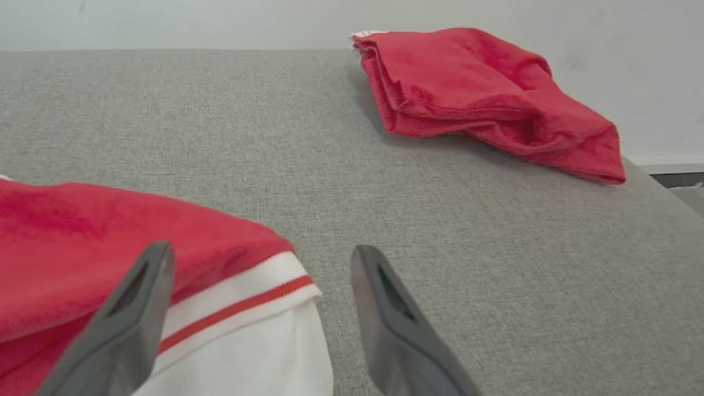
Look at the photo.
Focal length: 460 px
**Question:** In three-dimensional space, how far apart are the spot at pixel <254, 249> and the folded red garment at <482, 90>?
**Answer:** 20.0cm

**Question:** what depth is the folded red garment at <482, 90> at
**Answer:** 29.5cm

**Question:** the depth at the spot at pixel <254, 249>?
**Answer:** 15.2cm

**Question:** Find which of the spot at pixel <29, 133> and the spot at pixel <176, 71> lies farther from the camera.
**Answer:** the spot at pixel <176, 71>

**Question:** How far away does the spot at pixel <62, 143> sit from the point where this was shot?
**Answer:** 23.0cm

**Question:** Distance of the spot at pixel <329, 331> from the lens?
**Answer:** 18.1cm

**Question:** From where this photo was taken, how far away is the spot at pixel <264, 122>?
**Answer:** 28.7cm

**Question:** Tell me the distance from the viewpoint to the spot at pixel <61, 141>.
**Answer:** 23.1cm

